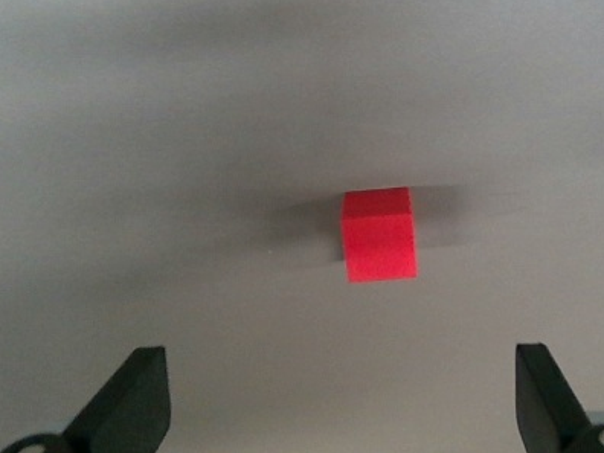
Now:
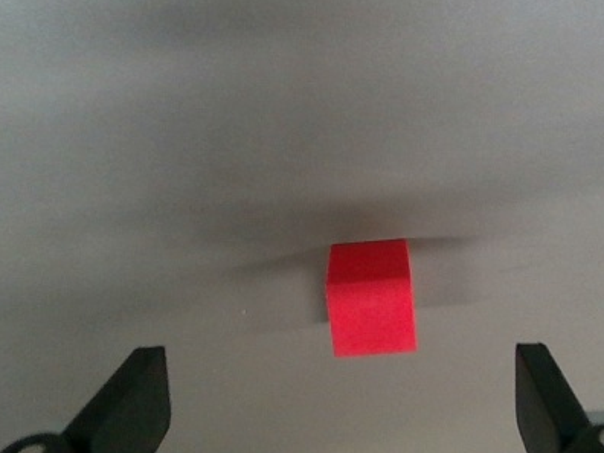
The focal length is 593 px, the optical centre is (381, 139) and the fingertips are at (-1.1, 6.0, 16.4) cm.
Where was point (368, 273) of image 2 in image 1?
[377, 212]
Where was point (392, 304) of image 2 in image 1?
[398, 237]
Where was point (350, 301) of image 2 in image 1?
[361, 235]
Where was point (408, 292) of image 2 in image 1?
[410, 226]
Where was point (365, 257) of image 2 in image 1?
[375, 202]
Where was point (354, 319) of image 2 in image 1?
[366, 250]
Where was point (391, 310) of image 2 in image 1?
[397, 242]
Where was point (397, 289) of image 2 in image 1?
[402, 224]
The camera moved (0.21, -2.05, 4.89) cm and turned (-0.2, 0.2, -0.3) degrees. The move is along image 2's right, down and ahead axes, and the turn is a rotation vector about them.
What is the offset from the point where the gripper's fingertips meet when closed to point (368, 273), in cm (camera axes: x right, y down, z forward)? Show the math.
Match in image 1: (377, 212)
Lens distortion: small
Without the rotation = (377, 212) rotated by (0.2, -0.2, 0.3) degrees = (375, 210)
Parallax in y = 210 − 273 = -63 px
Pixels from centre = 210 − 139 = 71 px
Depth = (focal length × move down − pixels from centre × move ahead) / parallax = (593 × (-2.05) − 71 × 4.89) / (-63) = (-1215.65 − 347.19) / (-63) = -1562.84 / (-63) = 24.8 cm
Right of the camera = (x − centre x) × depth / focal length = (368 − 381) × 24.8 / 593 = -0.5 cm
Down from the camera = (y − centre y) × depth / focal length = (273 − 139) × 24.8 / 593 = 5.6 cm
Offset = (right, down, depth) − fingertips = (-0.5, 5.6, 24.8) − (-1.1, 6.0, 16.4) = (0.6, -0.4, 8.4) cm
Between the fingers? no
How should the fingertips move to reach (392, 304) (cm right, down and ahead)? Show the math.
Match in image 1: (398, 237)
Lens distortion: small
Without the rotation = (398, 237) rotated by (0.2, -0.2, 0.3) degrees = (395, 235)
Parallax in y = 235 − 304 = -69 px
Pixels from centre = 235 − 139 = 96 px
Depth = (focal length × move down − pixels from centre × move ahead) / parallax = (593 × (-2.05) − 96 × 4.89) / (-69) = (-1215.65 − 469.44) / (-69) = -1685.09 / (-69) = 24.4 cm
Right of the camera = (x − centre x) × depth / focal length = (392 − 381) × 24.4 / 593 = 0.5 cm
Down from the camera = (y − centre y) × depth / focal length = (304 − 139) × 24.4 / 593 = 6.8 cm
Offset = (right, down, depth) − fingertips = (0.5, 6.8, 24.4) − (-1.1, 6.0, 16.4) = (1.6, 0.8, 8.0) cm
Between the fingers? no
